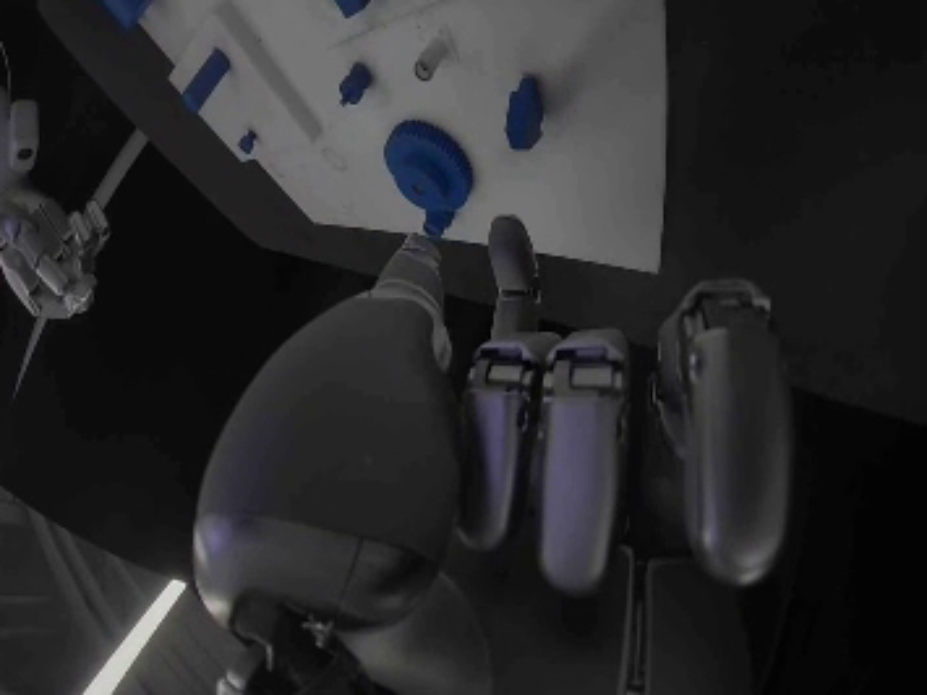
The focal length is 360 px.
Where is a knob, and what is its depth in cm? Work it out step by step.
Position in the image: (426, 165)
Edge pixels: (403, 192), (463, 150)
Apparent size = sqrt((463 - 403)^2 + (192 - 150)^2) = 73 px
Physical size ≈ 4.6 cm
Depth = focal length * physical size / apparent size = 360 * 4.6 / 73 = 22.7 cm
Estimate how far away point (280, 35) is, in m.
0.186
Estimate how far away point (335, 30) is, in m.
0.159
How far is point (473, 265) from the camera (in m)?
0.333
